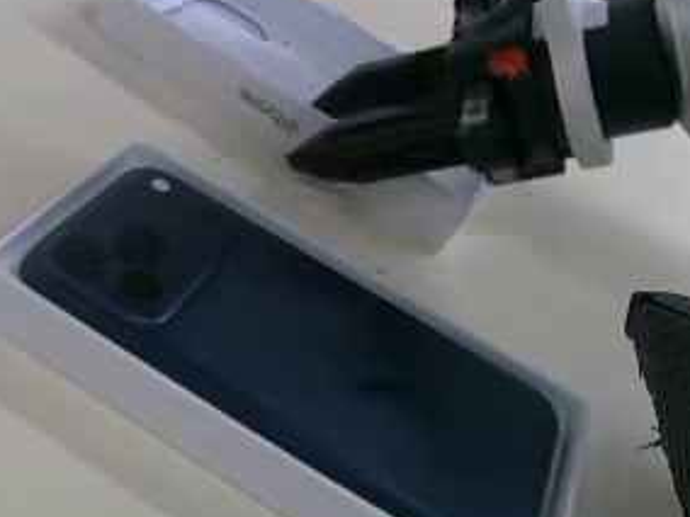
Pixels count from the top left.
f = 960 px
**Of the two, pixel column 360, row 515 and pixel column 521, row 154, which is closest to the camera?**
pixel column 360, row 515

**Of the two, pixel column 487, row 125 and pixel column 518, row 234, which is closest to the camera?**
pixel column 487, row 125

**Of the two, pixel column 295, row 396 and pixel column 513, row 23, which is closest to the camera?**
pixel column 295, row 396

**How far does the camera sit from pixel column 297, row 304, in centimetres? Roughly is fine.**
28

